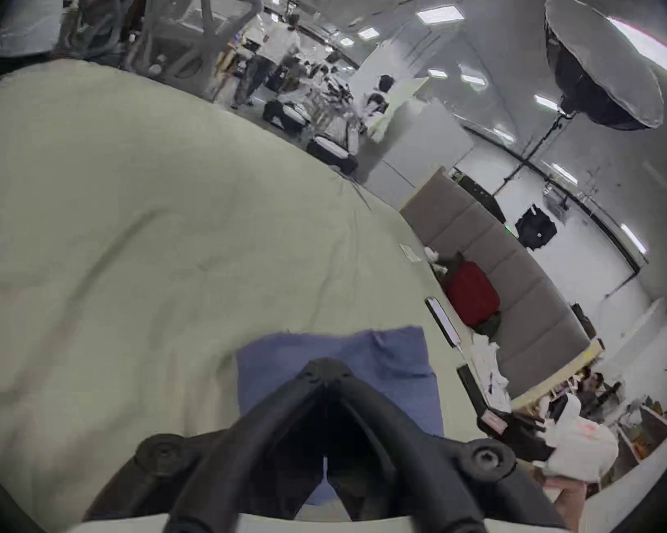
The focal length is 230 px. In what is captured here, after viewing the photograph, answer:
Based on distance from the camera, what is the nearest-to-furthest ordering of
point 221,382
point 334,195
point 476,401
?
1. point 221,382
2. point 476,401
3. point 334,195

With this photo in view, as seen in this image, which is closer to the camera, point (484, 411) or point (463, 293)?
point (484, 411)

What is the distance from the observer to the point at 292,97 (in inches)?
115.63

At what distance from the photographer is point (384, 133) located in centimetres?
318.1

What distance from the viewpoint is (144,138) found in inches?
11.92

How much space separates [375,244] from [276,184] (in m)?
0.321

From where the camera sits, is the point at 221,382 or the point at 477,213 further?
the point at 477,213

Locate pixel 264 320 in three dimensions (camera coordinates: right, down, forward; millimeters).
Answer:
(-78, 61, 252)

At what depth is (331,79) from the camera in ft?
8.596

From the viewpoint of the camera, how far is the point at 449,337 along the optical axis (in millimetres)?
562

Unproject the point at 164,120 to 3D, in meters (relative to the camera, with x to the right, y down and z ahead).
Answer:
(-0.406, -0.351, 0.388)

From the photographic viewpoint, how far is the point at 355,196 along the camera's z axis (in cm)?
90.4

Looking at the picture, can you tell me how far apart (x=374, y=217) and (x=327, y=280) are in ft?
1.781

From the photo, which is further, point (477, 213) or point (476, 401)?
point (477, 213)

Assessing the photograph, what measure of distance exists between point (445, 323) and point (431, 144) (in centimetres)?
311.3

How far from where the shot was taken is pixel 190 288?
212mm

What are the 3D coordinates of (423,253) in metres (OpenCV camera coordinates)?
(0.395, -0.054, 0.974)

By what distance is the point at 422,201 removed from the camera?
1169 mm

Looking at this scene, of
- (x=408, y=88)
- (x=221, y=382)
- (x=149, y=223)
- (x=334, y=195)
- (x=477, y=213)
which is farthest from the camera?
(x=408, y=88)

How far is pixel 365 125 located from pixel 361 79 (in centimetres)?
304.1

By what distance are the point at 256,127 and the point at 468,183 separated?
4388mm

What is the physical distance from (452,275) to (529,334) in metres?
0.378

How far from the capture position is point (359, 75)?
4283 millimetres
